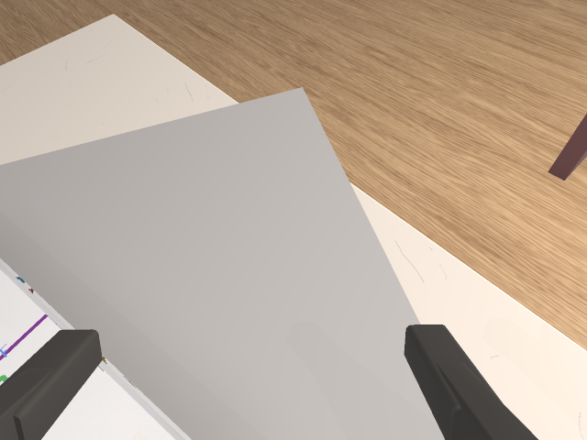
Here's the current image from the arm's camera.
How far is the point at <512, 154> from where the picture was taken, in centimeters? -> 123.5
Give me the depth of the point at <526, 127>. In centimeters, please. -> 129.5
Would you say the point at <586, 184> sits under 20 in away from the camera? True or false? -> false
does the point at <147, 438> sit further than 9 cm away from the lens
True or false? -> true
